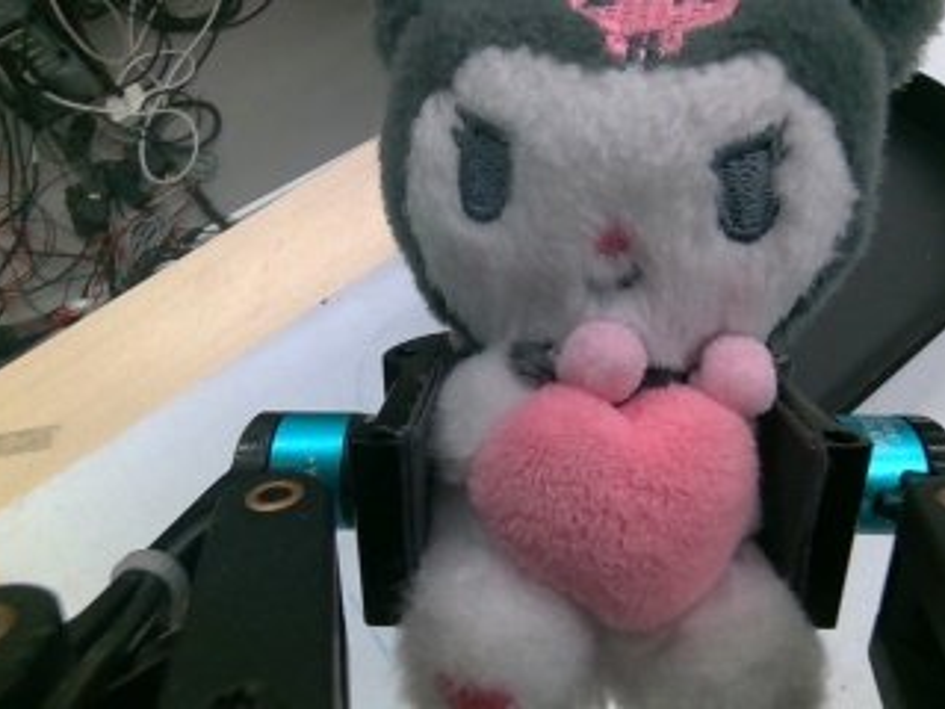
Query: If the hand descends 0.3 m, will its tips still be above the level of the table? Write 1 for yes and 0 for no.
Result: 0
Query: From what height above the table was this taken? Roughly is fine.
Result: It's 0.30 m up.
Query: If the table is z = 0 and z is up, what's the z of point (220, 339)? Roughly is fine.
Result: It's 0.00 m up.
